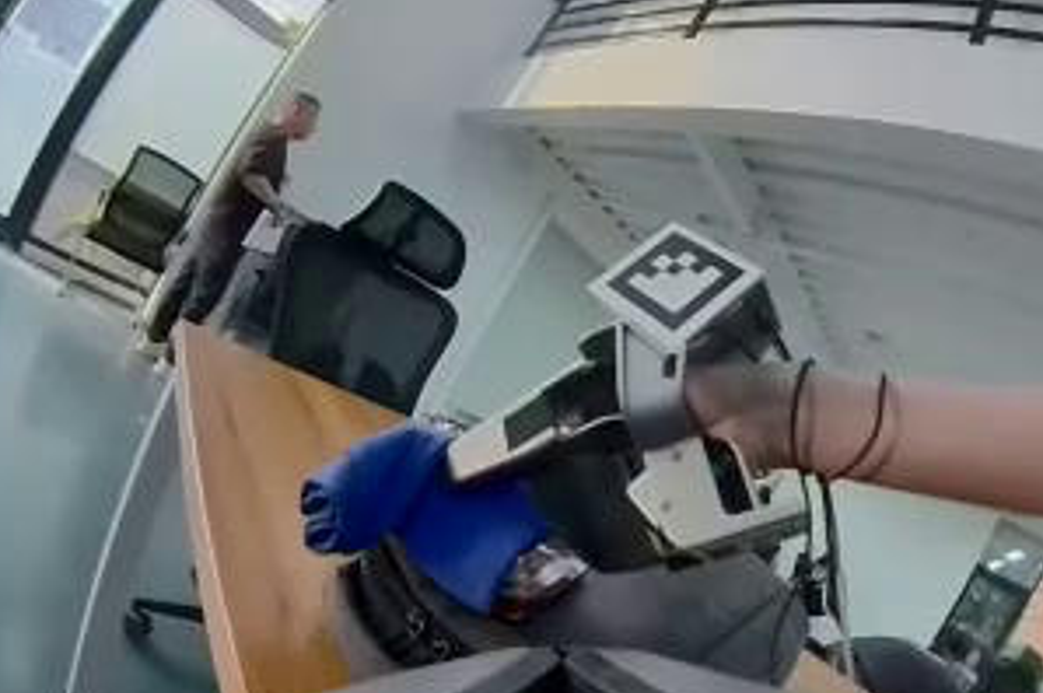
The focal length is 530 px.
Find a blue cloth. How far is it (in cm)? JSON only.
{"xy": [386, 484], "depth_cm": 27.5}
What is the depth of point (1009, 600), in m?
3.916
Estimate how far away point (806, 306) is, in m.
4.020
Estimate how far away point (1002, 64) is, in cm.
142.3
